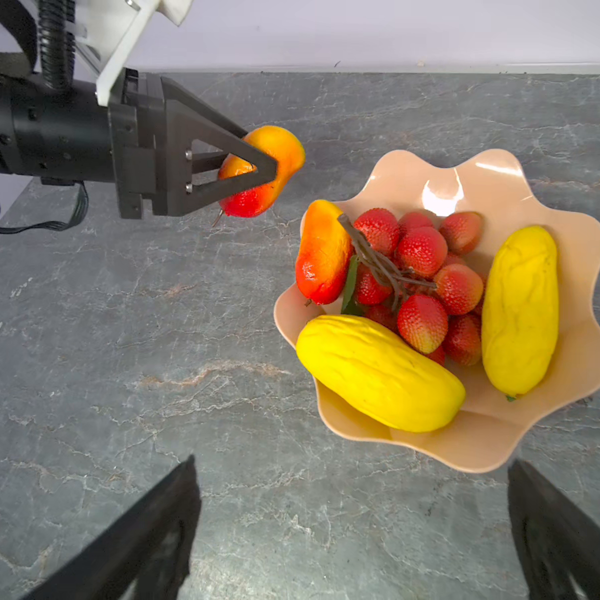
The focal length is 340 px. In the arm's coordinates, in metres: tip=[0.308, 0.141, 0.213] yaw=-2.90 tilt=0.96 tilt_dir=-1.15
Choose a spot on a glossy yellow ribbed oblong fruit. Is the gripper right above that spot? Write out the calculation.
Glossy yellow ribbed oblong fruit: at (352, 353)
Going straight down, the gripper lands at: (407, 475)
Error right in the image ≈ -0.024 m
Error up in the image ≈ 0.070 m
Image right, in the arm's axes = (cos(yaw), sin(yaw)) = (cos(-2.90), sin(-2.90)) = (-0.971, -0.239)
Image up, in the arm's axes = (-sin(yaw), cos(yaw)) = (0.239, -0.971)
Move = error right * image right + error up * image up = -0.024 * (-0.971, -0.239) + 0.070 * (0.239, -0.971) = (0.040, -0.062) m
Target = tip + move = (0.308, 0.141) + (0.040, -0.062) = (0.348, 0.079) m
Length of the move = sqrt(0.040^2 + (-0.062)^2) = 0.074 m
Lined up (within 0.02 m)? 0.074 >= 0.02, so no
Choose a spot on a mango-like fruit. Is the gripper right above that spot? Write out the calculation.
Mango-like fruit: at (322, 265)
Going straight down, the gripper lands at: (407, 475)
Error right in the image ≈ -0.050 m
Error up in the image ≈ 0.142 m
Image right, in the arm's axes = (cos(yaw), sin(yaw)) = (cos(-2.90), sin(-2.90)) = (-0.971, -0.239)
Image up, in the arm's axes = (-sin(yaw), cos(yaw)) = (0.239, -0.971)
Move = error right * image right + error up * image up = -0.050 * (-0.971, -0.239) + 0.142 * (0.239, -0.971) = (0.082, -0.126) m
Target = tip + move = (0.308, 0.141) + (0.082, -0.126) = (0.390, 0.015) m
Length of the move = sqrt(0.082^2 + (-0.126)^2) = 0.150 m
Lined up (within 0.02 m)? 0.150 >= 0.02, so no
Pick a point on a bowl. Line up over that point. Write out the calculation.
Bowl: at (485, 186)
Going straight down, the gripper lands at: (407, 475)
Error right in the image ≈ 0.090 m
Error up in the image ≈ 0.217 m
Image right, in the arm's axes = (cos(yaw), sin(yaw)) = (cos(-2.90), sin(-2.90)) = (-0.971, -0.239)
Image up, in the arm's axes = (-sin(yaw), cos(yaw)) = (0.239, -0.971)
Move = error right * image right + error up * image up = 0.090 * (-0.971, -0.239) + 0.217 * (0.239, -0.971) = (-0.036, -0.232) m
Target = tip + move = (0.308, 0.141) + (-0.036, -0.232) = (0.272, -0.091) m
Length of the move = sqrt((-0.036)^2 + (-0.232)^2) = 0.235 m
Already lined up (within 0.02 m)? 0.235 >= 0.02, so no
